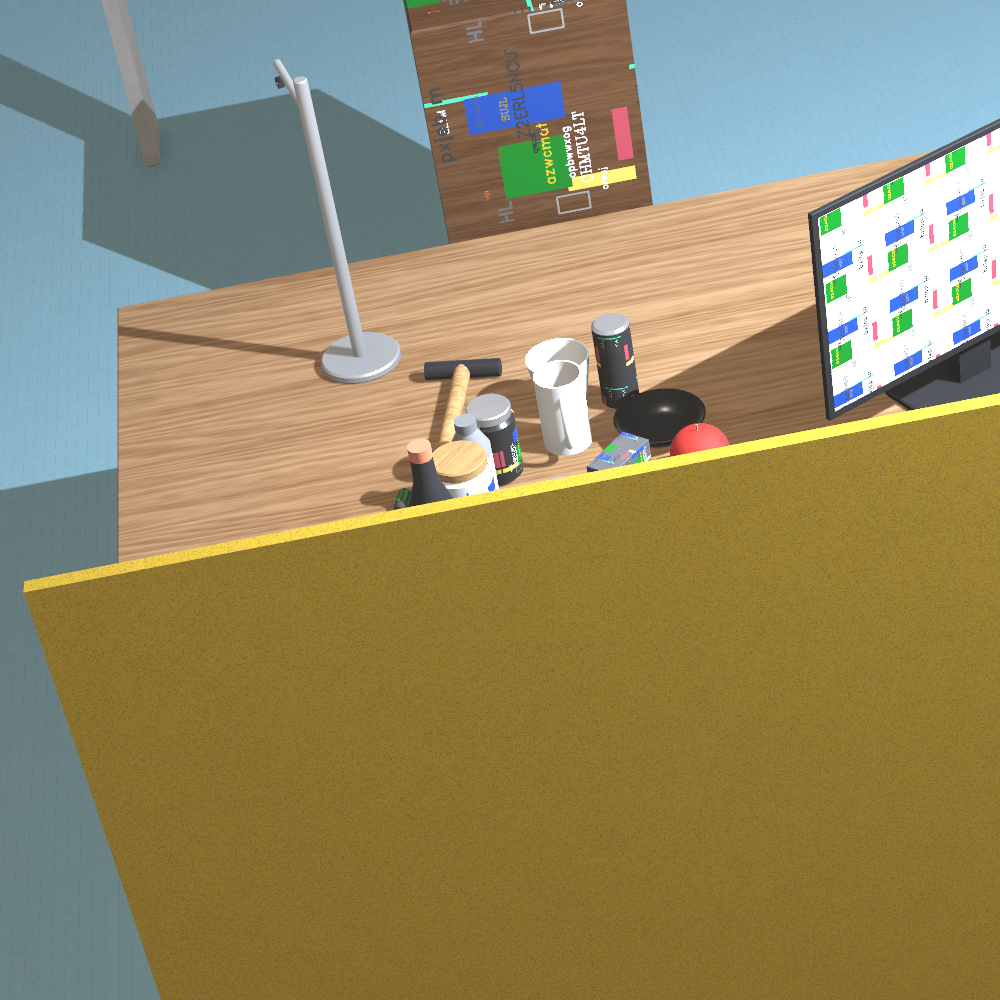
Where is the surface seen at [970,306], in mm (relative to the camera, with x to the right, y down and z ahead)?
(631, -259, 3472)

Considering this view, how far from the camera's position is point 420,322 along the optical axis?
3891mm

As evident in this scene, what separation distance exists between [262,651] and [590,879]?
558 mm

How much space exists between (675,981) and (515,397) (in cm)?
87.0

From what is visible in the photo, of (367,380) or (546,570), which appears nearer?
(546,570)

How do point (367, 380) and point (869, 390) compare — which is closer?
point (869, 390)

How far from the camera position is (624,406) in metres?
3.595

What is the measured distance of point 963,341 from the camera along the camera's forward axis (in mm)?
3496

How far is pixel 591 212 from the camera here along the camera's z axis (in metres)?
4.641

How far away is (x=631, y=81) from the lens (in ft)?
14.749

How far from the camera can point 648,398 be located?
361.0 cm

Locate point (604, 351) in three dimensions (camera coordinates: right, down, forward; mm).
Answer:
(144, -205, 3574)

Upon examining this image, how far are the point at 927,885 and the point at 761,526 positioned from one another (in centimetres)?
64.4

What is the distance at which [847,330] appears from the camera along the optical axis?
11.027ft

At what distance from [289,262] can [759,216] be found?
1571 mm

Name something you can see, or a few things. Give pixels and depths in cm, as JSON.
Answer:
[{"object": "hammer", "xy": [458, 386], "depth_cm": 369.7}, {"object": "bowl", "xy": [659, 415], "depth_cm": 360.3}]

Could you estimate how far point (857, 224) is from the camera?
10.770ft

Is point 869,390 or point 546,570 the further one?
point 869,390
